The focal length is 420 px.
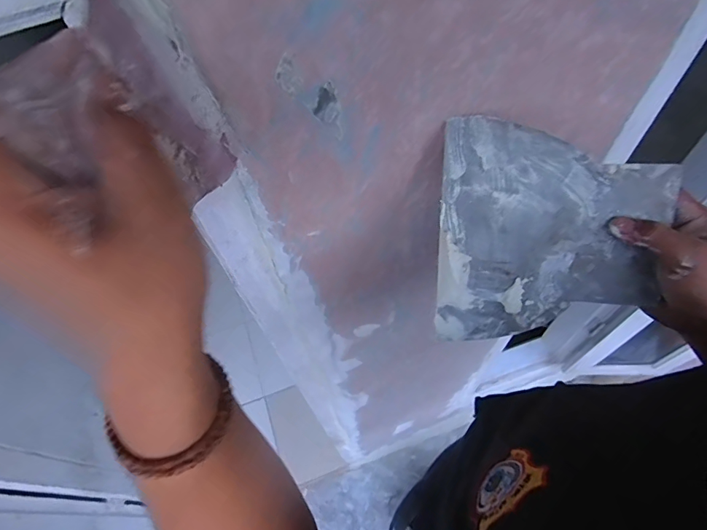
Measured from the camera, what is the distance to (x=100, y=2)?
0.543 ft

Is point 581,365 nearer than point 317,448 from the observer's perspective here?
Yes

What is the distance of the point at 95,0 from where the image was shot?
163 millimetres

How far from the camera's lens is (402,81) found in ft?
0.997

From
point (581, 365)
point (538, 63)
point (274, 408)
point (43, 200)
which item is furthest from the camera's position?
point (274, 408)

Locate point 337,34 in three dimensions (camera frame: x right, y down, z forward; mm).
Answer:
(-10, -140, 259)

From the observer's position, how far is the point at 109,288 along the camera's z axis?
14.5 centimetres

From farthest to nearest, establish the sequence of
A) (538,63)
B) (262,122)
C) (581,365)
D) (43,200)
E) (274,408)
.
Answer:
(274,408) > (581,365) > (538,63) > (262,122) > (43,200)

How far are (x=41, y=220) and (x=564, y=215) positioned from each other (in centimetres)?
35.2

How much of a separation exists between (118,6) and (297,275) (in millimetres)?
316

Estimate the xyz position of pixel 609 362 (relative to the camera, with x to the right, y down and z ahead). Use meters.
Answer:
(0.846, 0.324, 1.404)

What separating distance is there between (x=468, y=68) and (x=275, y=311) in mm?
343

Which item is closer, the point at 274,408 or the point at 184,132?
the point at 184,132

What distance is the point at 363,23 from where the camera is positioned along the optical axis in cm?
25.9

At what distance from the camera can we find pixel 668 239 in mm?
324

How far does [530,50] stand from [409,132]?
10.9 centimetres

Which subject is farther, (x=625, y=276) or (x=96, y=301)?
(x=625, y=276)

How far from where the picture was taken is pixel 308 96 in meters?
0.289

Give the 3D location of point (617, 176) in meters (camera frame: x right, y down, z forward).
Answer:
(0.215, -0.072, 0.345)

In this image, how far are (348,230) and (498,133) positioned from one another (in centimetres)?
17.0

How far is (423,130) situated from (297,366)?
1.511 feet

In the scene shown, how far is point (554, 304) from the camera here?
0.367 metres

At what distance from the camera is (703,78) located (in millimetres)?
904
